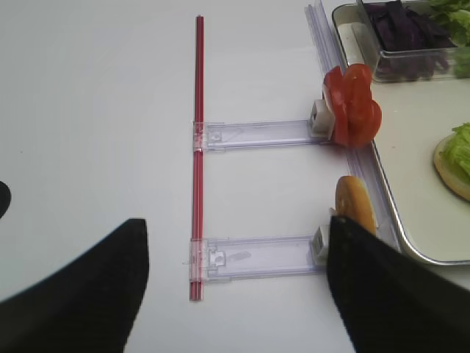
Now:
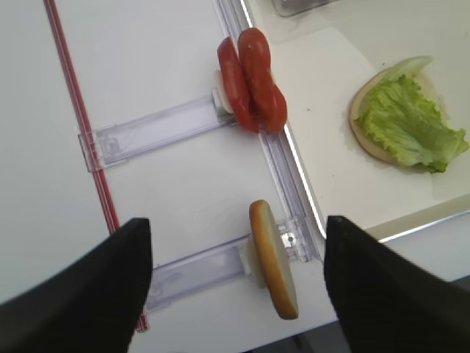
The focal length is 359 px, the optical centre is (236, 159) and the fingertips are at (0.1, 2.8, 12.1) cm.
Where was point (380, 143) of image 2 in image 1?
[463, 171]
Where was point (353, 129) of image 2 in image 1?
[437, 167]
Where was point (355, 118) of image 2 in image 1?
[441, 151]
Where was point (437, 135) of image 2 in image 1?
out of view
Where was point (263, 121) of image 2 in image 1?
[353, 135]
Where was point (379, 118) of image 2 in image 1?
[464, 151]
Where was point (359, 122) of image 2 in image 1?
[444, 154]
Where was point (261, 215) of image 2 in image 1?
[354, 184]
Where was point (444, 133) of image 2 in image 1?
out of view
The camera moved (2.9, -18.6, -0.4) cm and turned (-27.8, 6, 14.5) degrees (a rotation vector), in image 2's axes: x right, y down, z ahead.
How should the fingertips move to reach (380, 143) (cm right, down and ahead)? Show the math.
In image 1: (463, 171)
Lens distortion: small
With the camera's turn undone = (463, 171) rotated by (27.8, -6, -14.5) degrees = (414, -70)
Disparity in y = -70 - 143 = -213 px
Pixels from centre = -70 - 159 = -229 px
Depth = (focal length · move down - pixels from centre · move ahead) / disparity = (359 · (-18.6) - (-229) · (-0.4)) / (-213) = (-6677.4 - 91.6) / (-213) = -6769 / (-213) = 31.8 cm
Right of the camera = (x - centre x) · depth / focal length = (380 - 236) · 31.8 / 359 = 12.8 cm
Down from the camera = (y - centre y) · depth / focal length = (143 - 159) · 31.8 / 359 = -1.4 cm
Offset = (right, down, depth) - fingertips = (12.8, -1.4, 31.8) - (0.1, 2.8, 12.1) = (12.7, -4.2, 19.7) cm
Between the fingers? no
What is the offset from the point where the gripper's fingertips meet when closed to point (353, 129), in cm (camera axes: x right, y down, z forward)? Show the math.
In image 1: (437, 167)
Lens distortion: small
With the camera's turn undone = (437, 167) rotated by (27.8, -6, -14.5) degrees = (387, -68)
Disparity in y = -68 - 129 = -197 px
Pixels from centre = -68 - 159 = -227 px
Depth = (focal length · move down - pixels from centre · move ahead) / disparity = (359 · (-18.6) - (-227) · (-0.4)) / (-197) = (-6677.4 - 90.8) / (-197) = -6768.2 / (-197) = 34.4 cm
Right of the camera = (x - centre x) · depth / focal length = (353 - 236) · 34.4 / 359 = 11.2 cm
Down from the camera = (y - centre y) · depth / focal length = (129 - 159) · 34.4 / 359 = -2.9 cm
Offset = (right, down, depth) - fingertips = (11.2, -2.9, 34.4) - (0.1, 2.8, 12.1) = (11.1, -5.7, 22.3) cm
Between the fingers? no
